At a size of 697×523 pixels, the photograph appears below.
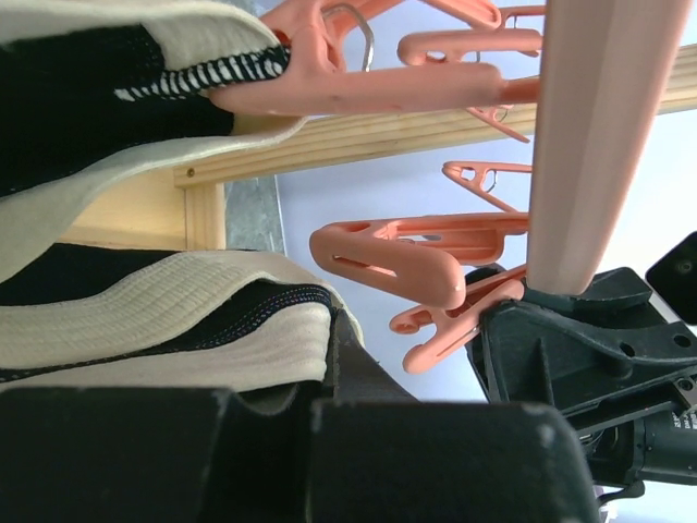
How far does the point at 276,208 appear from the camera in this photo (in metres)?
0.736

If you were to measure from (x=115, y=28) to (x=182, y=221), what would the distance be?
1.420 ft

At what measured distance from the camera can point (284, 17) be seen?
108 mm

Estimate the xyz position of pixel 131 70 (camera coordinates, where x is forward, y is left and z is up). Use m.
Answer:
(0.107, 0.055, 0.049)

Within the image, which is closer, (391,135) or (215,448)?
(215,448)

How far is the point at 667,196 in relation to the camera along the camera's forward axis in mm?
604

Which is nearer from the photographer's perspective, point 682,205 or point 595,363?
point 595,363

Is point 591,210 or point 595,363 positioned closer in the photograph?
point 591,210

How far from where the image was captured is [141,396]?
34 millimetres

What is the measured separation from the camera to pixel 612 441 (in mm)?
272

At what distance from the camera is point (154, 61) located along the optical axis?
0.347ft

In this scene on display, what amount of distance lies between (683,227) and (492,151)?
0.289m

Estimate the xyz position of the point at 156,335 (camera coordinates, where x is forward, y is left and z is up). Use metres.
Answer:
(0.114, 0.051, -0.019)

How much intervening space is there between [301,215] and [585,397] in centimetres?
66.1

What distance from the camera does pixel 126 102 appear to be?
0.114 metres

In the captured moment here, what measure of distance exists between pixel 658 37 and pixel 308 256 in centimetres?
76.4

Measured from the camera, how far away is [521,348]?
0.590 ft

